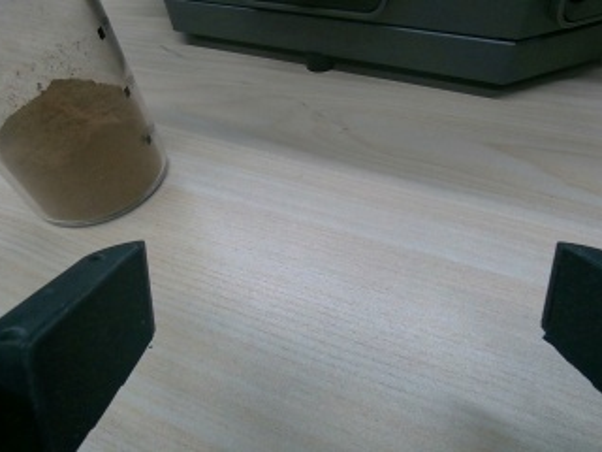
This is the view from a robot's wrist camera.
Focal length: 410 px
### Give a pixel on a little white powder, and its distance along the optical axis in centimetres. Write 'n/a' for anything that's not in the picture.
n/a

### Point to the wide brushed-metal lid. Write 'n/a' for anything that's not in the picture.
n/a

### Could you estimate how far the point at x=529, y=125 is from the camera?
25.1 cm

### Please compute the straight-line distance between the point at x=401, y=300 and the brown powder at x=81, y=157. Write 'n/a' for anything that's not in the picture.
16.1 cm

